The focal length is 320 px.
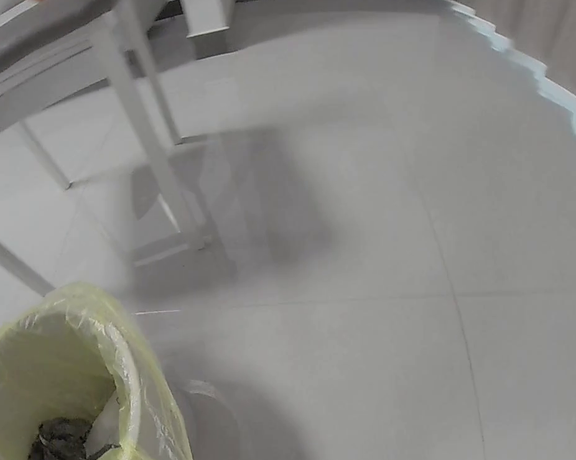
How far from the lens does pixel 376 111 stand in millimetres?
857

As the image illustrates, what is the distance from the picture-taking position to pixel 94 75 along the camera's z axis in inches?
12.79

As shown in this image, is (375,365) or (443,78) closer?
(375,365)

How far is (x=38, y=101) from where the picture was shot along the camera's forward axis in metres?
0.308

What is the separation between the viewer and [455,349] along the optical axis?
45.9cm

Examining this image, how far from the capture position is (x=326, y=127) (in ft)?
2.691

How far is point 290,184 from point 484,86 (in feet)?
2.556

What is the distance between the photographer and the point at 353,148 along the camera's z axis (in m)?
0.763

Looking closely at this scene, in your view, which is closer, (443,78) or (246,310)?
(246,310)

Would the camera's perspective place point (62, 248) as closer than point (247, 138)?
Yes

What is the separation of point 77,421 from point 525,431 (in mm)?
640

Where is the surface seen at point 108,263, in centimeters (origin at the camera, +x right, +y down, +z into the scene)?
(-36.9, 5.6, 60.3)

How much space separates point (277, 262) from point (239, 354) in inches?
7.11

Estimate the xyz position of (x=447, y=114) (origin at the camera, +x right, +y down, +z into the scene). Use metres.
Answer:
(0.428, -0.324, 0.853)

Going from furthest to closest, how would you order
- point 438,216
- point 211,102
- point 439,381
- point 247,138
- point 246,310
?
point 211,102 → point 247,138 → point 438,216 → point 246,310 → point 439,381

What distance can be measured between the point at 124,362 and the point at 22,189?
93.1 cm

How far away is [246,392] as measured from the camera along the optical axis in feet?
1.411

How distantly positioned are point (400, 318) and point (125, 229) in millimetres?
576

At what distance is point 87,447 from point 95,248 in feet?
1.480

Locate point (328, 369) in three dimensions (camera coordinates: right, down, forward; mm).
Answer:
(64, 202, 448)

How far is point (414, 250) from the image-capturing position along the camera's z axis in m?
0.577

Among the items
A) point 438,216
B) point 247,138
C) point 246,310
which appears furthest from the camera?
point 247,138

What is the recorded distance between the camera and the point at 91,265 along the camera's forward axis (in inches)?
23.80
